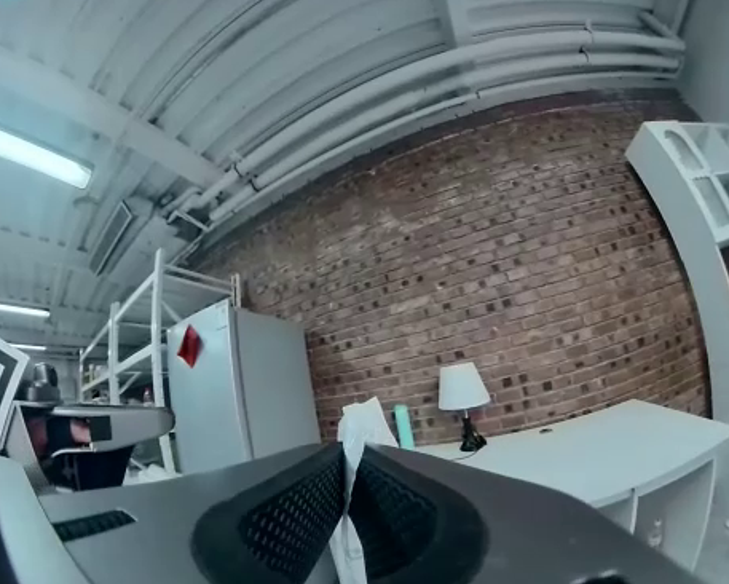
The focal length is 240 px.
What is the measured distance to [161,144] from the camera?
1179mm

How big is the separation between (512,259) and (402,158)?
0.892 meters

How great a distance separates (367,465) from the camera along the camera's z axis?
85 mm

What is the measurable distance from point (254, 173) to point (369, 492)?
1818 millimetres

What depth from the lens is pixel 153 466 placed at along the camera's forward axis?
106.4cm

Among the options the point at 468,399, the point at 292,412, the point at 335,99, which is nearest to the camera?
the point at 468,399

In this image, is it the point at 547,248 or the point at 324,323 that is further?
the point at 324,323

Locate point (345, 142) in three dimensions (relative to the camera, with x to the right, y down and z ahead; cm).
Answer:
(-11.0, -93.1, 140.2)

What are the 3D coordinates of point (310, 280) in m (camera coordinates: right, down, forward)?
(-0.331, -0.076, 1.455)

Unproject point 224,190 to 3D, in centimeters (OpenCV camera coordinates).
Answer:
(-93.2, -70.7, 144.9)

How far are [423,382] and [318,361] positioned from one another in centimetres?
59.4

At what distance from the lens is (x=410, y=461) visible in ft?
0.259

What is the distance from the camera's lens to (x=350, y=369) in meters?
1.230

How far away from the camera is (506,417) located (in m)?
0.910

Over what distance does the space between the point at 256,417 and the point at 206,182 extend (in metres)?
1.690

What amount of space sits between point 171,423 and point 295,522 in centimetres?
18.6

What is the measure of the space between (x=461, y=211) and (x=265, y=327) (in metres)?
1.139

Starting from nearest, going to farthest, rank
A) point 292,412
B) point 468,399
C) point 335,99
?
point 468,399
point 292,412
point 335,99

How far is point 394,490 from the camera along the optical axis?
68 mm

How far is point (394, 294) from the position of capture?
1.243 meters

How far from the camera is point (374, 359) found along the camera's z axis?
119.8 centimetres

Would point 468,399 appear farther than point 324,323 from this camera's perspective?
No

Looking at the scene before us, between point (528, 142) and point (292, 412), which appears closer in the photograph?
point (292, 412)
